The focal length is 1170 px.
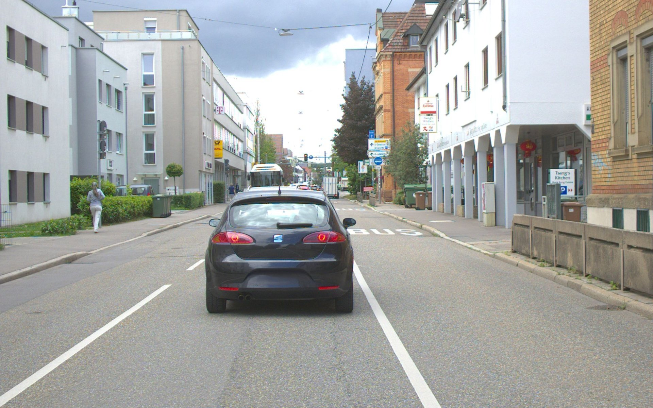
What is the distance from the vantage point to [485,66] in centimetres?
4197

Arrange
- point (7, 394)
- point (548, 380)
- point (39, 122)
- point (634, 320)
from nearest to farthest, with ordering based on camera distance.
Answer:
1. point (7, 394)
2. point (548, 380)
3. point (634, 320)
4. point (39, 122)

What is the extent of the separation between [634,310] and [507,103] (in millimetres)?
23234

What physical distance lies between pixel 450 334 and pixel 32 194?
3974cm

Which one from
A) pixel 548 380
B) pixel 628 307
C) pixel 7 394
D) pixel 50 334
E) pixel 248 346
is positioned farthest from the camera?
pixel 628 307

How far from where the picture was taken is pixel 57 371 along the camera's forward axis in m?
9.69

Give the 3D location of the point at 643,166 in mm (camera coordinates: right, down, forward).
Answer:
(5777, -600, 21057)

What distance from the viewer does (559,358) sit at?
33.9ft

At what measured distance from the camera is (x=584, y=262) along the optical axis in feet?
60.1

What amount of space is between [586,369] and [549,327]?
2.81m

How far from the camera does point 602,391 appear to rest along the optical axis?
868 centimetres

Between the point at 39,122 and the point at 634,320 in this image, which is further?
the point at 39,122

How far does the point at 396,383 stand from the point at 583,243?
33.2 ft

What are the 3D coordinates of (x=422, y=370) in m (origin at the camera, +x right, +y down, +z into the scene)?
(0.81, 1.40, 9.58)

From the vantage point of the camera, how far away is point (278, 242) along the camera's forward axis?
1279cm

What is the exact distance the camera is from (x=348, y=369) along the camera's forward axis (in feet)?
31.4

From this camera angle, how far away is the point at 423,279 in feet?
61.8

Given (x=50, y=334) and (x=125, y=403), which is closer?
(x=125, y=403)

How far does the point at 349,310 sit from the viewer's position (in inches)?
521

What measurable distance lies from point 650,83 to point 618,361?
37.5ft

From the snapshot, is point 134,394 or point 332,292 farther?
point 332,292

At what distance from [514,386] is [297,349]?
2410 millimetres

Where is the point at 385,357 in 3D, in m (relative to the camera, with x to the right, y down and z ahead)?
(0.54, 1.38, 10.25)
